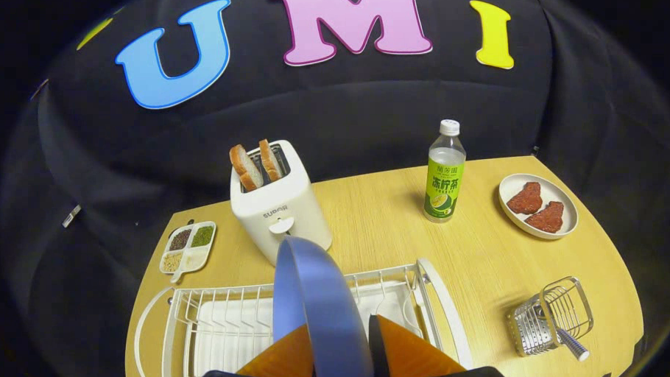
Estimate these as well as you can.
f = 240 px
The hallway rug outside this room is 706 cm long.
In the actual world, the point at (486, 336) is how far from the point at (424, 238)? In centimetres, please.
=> 22.3
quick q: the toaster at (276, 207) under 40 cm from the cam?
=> Yes.
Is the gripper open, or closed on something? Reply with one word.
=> Closed
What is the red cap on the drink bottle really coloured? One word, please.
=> White
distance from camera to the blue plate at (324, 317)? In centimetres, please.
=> 8.9
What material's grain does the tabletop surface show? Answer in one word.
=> Wood
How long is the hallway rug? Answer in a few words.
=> 706 cm long
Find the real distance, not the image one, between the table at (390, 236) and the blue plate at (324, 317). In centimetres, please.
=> 34.5
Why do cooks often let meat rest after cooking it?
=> Resting lets the juices settle so less runs out when the meat is cut.
